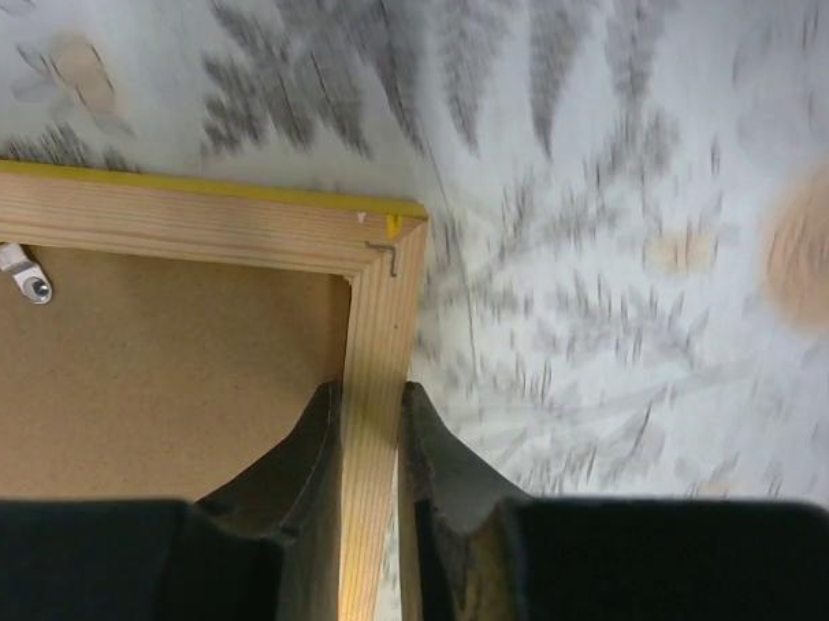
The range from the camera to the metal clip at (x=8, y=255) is 14.1 centimetres.
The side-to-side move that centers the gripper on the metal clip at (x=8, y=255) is 8.7 centimetres left.
